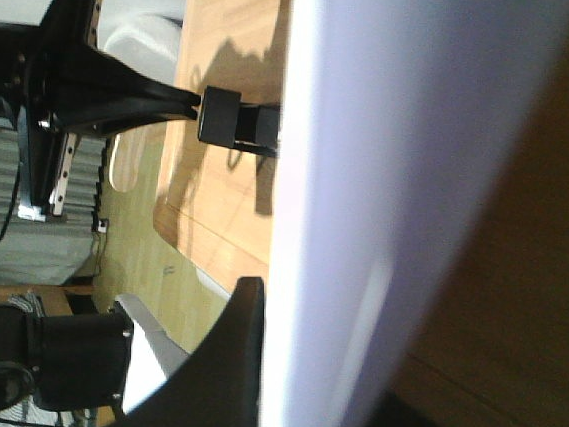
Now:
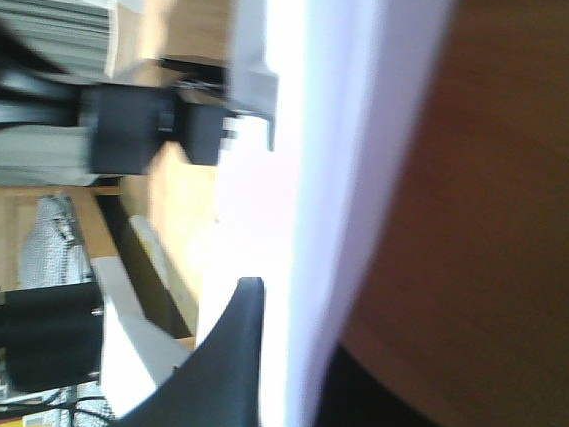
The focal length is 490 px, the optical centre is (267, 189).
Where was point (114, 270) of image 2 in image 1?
[136, 301]
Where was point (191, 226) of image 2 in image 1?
[223, 233]
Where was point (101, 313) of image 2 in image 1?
[130, 334]
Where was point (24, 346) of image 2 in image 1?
[57, 362]
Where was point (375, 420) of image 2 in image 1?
on the gripper
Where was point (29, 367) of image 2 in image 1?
[59, 384]
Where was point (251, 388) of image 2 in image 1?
on the gripper
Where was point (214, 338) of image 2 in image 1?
on the gripper
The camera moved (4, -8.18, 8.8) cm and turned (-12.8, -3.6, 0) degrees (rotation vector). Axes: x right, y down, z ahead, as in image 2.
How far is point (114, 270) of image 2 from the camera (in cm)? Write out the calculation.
In image 1: (136, 301)
Lens distortion: small
Corrected for the turn = (136, 301) rotated by (12.8, 3.6, 0) degrees = (171, 189)
Shift in y = 189 - 270 = -81 px
Pixels from centre = 189 - 189 = 0 px
Depth = (focal length · move down - pixels from centre · move ahead) / shift = (490 · (-8.18) - 0 · 8.8) / (-81) = (-4008.2 - 0) / (-81) = -4008.2 / (-81) = 49.5 cm
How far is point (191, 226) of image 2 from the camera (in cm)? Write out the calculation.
In image 1: (223, 233)
Lens distortion: small
Corrected for the turn = (223, 233) rotated by (12.8, 3.6, 0) degrees = (254, 123)
Shift in y = 123 - 226 = -103 px
Pixels from centre = 123 - 189 = -66 px
Depth = (focal length · move down - pixels from centre · move ahead) / shift = (490 · (-8.18) - (-66) · 8.8) / (-103) = (-4008.2 - (-580.8)) / (-103) = -3427.4 / (-103) = 33.3 cm
